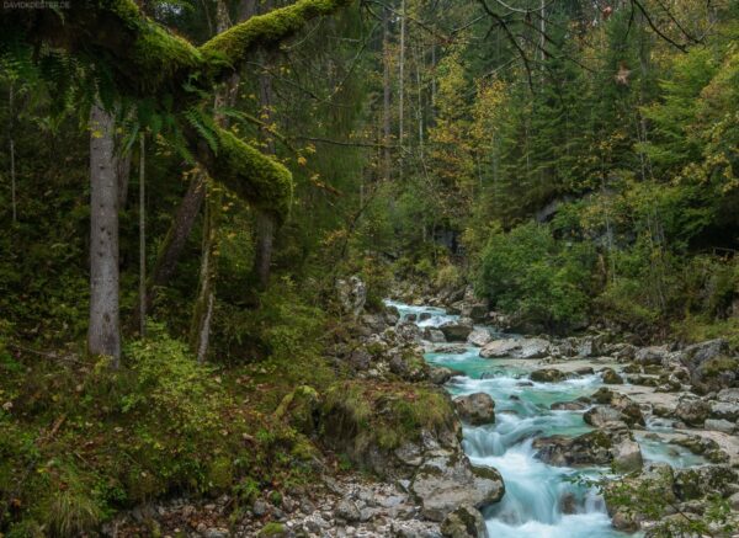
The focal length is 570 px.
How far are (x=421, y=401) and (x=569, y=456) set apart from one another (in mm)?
2715

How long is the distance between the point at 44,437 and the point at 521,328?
677 inches

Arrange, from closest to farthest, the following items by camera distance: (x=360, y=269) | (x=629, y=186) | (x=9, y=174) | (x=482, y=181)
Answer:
(x=9, y=174) < (x=360, y=269) < (x=629, y=186) < (x=482, y=181)

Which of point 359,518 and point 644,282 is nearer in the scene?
point 359,518

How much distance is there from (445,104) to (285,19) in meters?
4.22

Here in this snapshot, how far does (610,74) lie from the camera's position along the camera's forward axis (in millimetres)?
2953

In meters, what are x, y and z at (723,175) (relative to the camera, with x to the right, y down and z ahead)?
(9.07, -2.40, 14.66)

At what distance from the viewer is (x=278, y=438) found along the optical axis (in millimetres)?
7500

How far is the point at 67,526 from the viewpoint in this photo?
505cm

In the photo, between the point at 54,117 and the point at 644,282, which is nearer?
the point at 54,117

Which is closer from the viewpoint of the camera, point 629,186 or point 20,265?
point 20,265

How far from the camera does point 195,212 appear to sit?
9125mm

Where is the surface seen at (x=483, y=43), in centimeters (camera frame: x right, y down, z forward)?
(59, -117, 297)

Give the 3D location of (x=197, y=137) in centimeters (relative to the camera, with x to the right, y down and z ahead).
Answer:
(-61, -47, 204)

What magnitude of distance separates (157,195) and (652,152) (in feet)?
51.0

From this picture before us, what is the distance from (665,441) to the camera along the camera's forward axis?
9.79m

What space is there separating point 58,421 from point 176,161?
249 inches

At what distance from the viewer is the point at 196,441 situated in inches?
258

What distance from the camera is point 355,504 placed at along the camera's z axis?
7.11m

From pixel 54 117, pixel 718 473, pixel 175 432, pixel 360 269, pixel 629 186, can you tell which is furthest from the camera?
pixel 629 186

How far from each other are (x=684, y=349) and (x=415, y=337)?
7744mm

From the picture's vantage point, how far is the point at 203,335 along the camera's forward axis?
8.38m

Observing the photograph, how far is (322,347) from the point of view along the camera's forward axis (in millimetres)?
10375
